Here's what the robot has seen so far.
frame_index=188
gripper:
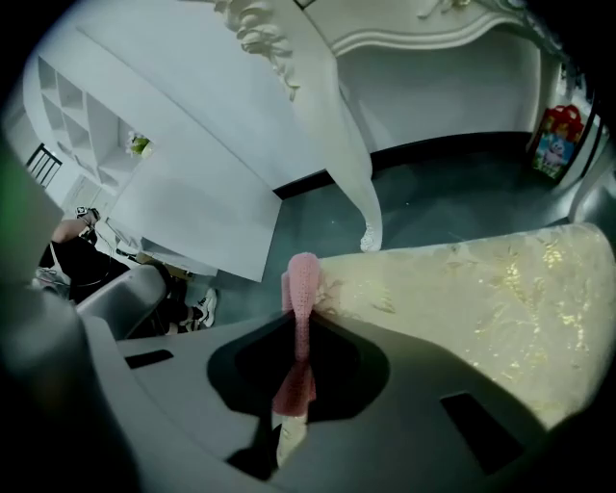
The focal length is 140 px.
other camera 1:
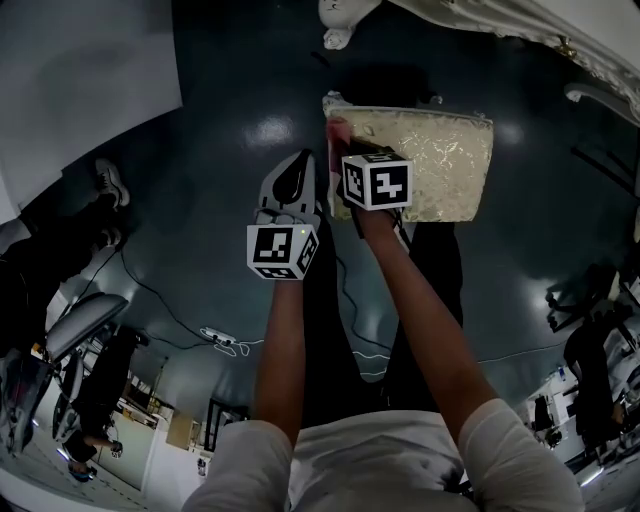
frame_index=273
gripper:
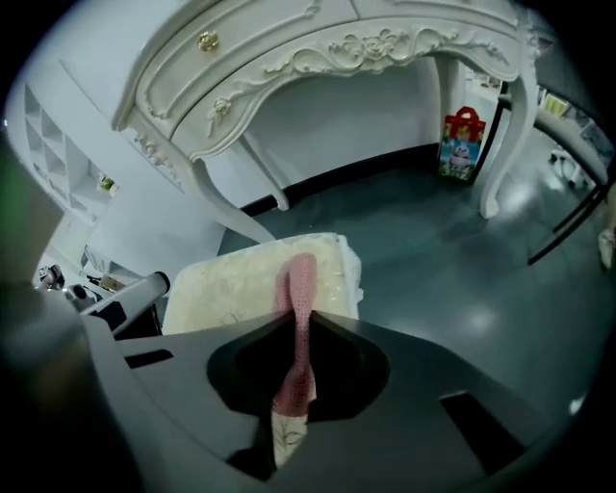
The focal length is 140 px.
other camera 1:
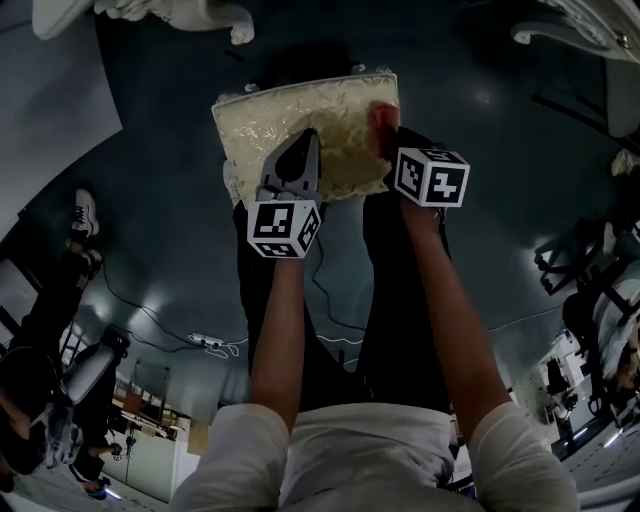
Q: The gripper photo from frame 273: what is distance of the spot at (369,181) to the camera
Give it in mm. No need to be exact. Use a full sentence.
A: In camera coordinates, the spot at (369,181) has a depth of 710 mm.
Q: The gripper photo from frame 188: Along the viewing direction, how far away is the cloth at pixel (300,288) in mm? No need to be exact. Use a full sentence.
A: The image puts the cloth at pixel (300,288) at a depth of 103 mm.
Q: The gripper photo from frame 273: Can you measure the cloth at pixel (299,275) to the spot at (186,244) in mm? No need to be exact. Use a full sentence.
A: distance from the cloth at pixel (299,275) to the spot at (186,244) is roughly 987 mm
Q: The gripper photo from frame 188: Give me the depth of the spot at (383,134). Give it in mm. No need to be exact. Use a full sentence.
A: The camera sees the spot at (383,134) at a depth of 492 mm.
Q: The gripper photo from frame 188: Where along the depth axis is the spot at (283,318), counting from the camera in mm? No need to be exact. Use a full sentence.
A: The camera is separated from the spot at (283,318) by 93 mm.
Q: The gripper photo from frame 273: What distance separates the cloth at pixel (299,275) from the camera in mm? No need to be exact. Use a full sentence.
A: The cloth at pixel (299,275) has a depth from the camera of 104 mm.
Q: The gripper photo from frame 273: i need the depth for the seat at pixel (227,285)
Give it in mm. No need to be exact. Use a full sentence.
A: From the look of it, the seat at pixel (227,285) is 157 mm from the camera.
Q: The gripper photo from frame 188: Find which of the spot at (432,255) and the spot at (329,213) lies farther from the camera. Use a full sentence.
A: Looking at the spot at (432,255) and the spot at (329,213), the one further back is the spot at (329,213).
